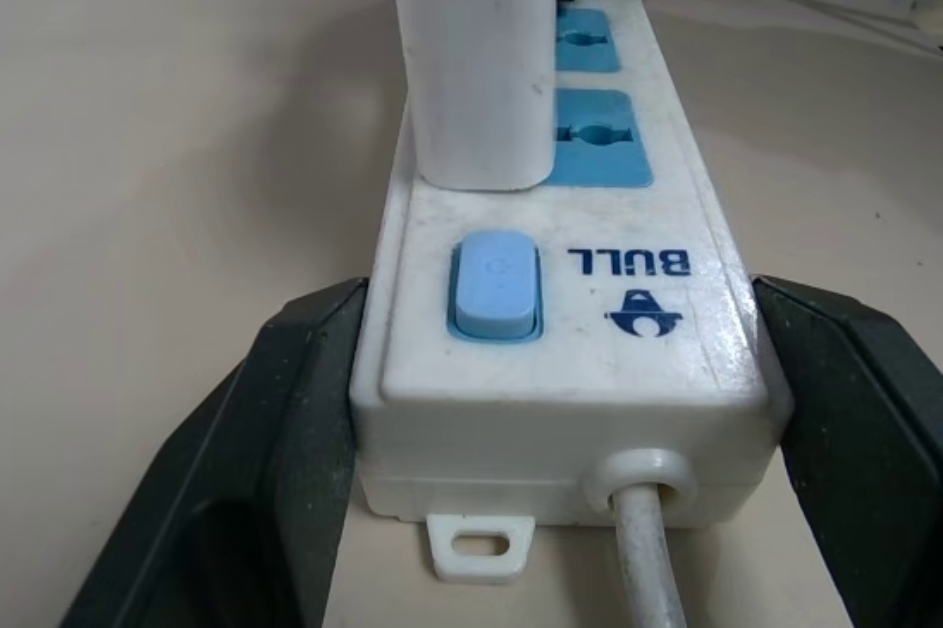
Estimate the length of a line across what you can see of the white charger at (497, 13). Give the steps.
Real size ≈ 2.1 cm
Edges: (398, 13), (556, 13)
Apparent size = 556 - 398 = 158 px
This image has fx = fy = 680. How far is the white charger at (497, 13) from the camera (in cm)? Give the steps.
Depth = focal length · real size / apparent size = 680 · 2.1 / 158 = 9.0 cm
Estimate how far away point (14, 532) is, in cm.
9.9
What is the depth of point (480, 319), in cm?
9.0
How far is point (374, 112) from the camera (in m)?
0.187
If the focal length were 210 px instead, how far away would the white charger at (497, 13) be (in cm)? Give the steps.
Depth = focal length · real size / apparent size = 210 · 2.1 / 158 = 2.8 cm
